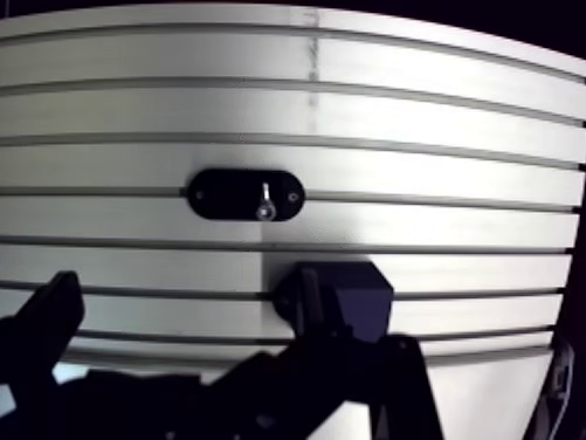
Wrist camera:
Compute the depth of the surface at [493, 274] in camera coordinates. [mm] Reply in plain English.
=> Along the camera's viewing axis, the surface at [493, 274] is 455 millimeters out.
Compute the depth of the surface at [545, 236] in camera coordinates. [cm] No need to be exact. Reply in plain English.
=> The camera sees the surface at [545, 236] at a depth of 45 centimeters.
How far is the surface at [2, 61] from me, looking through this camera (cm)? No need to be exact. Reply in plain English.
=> The distance between the lens and the surface at [2, 61] is 35 centimeters.
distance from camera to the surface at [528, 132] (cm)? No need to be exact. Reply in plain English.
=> The estimated depth of the surface at [528, 132] from the camera is 42 centimeters.
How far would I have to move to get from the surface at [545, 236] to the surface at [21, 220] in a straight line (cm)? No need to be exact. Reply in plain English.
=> In the real scene, the surface at [545, 236] and the surface at [21, 220] are separated by 56 centimeters, point to point.
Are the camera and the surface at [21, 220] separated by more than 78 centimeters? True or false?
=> False
